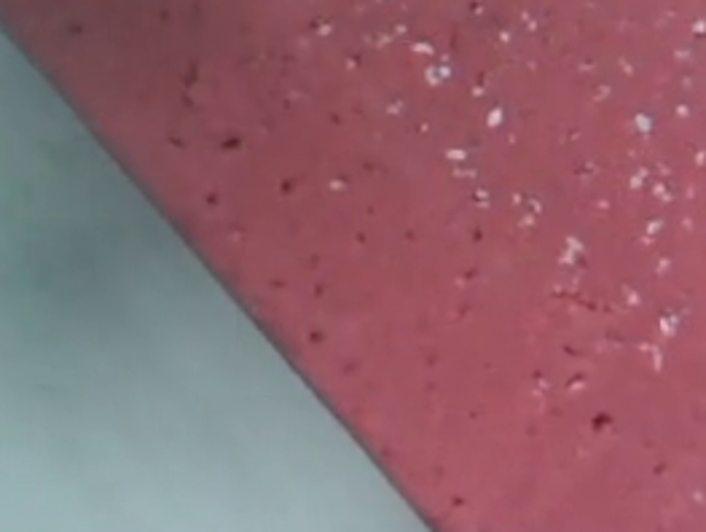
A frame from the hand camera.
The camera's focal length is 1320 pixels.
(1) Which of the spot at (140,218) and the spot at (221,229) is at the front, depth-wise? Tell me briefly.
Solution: It looks like the spot at (221,229) is nearer.
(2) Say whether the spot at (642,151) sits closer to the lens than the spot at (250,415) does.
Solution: Yes
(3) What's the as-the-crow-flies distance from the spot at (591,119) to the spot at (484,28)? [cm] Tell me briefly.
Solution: About 1.8 cm apart.
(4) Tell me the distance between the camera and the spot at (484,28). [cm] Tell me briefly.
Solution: I'd say 16.7 cm.
